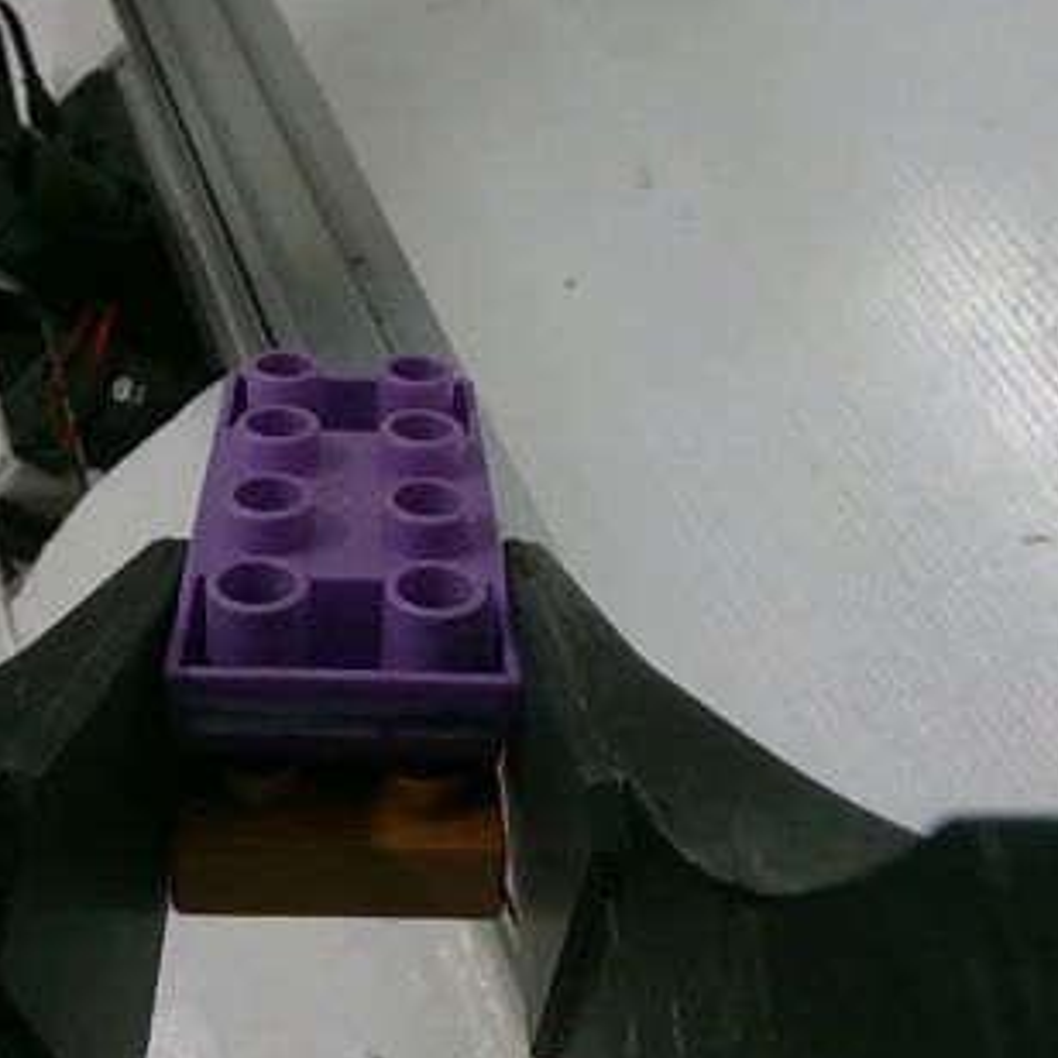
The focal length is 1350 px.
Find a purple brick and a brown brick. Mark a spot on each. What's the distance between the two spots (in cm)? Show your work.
Purple brick: pixel (345, 530), depth ≈ 13.7 cm
Brown brick: pixel (338, 839), depth ≈ 12.2 cm
Gap across the image ≈ 2.7 cm
Depth gap = 13.7 − 12.2 = 1.5 cm
Straight-line distance = √(gap across the image² + depth gap²) = √(2.7² + 1.5²) = 3.1 cm
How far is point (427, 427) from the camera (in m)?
0.156
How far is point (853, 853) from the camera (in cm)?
6.8
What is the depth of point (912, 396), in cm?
34.6
